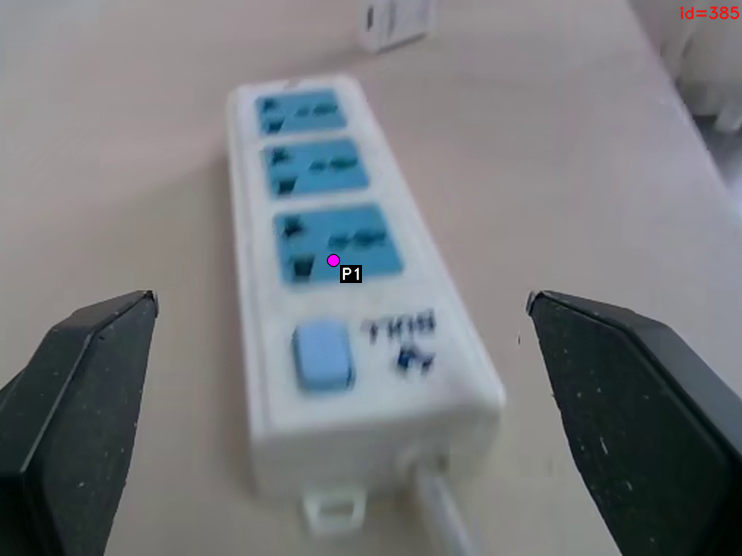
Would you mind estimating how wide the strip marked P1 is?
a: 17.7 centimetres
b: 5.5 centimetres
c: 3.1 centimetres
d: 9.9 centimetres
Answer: b
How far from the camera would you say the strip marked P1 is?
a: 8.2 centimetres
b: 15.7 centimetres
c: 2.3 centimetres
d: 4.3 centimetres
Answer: b
